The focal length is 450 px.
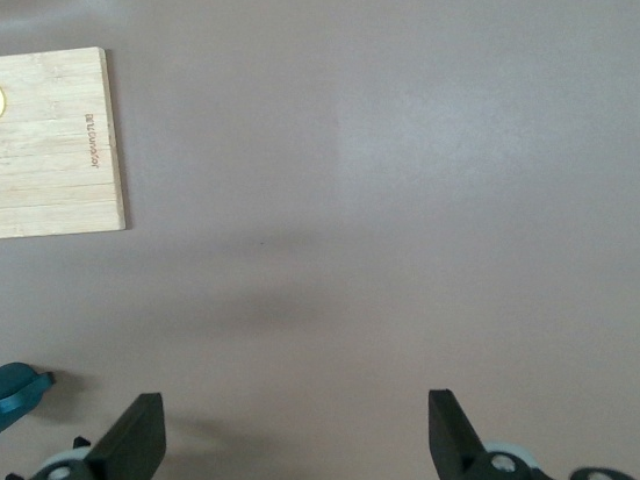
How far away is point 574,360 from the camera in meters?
0.59

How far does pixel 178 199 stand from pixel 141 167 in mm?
65

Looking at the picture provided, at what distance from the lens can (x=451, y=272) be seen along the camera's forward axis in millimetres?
585

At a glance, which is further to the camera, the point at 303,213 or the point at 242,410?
the point at 242,410

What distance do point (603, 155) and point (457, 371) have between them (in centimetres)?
33.3

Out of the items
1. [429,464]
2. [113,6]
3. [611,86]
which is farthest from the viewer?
[429,464]

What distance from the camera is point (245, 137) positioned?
58.6 centimetres

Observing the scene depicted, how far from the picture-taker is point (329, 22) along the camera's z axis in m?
0.56

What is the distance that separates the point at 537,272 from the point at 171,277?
48.7cm

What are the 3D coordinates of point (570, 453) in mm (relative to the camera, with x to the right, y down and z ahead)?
(340, 290, 603)

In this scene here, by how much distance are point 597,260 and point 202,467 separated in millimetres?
614

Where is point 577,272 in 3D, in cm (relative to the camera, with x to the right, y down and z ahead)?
(33.2, 4.2, 57.0)

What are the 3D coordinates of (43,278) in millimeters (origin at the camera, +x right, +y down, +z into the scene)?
(-390, 54, 637)

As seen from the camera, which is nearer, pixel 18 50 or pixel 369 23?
pixel 369 23

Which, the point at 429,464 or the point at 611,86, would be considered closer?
the point at 611,86

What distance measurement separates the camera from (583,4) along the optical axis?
0.53m

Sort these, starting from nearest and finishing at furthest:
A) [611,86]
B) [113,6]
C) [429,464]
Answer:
1. [611,86]
2. [113,6]
3. [429,464]

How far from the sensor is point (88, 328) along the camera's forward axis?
2.105ft

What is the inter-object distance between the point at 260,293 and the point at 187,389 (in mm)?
179

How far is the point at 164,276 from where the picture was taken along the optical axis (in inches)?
24.47

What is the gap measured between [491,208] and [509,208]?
0.02 m

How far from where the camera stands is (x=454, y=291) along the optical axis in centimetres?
58.8

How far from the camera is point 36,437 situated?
26.48 inches
